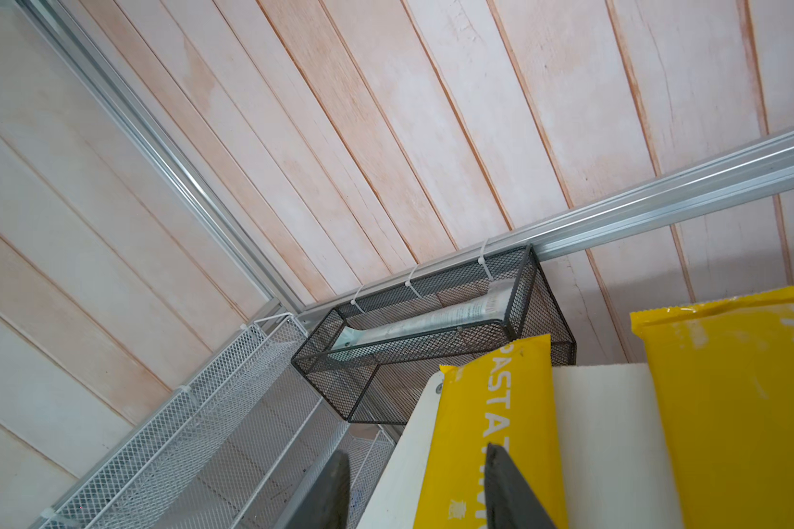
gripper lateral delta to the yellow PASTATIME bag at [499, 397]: 0.056 m to the right
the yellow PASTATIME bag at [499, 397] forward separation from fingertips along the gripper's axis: 0.084 m
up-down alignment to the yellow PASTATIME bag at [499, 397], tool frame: 0.060 m down
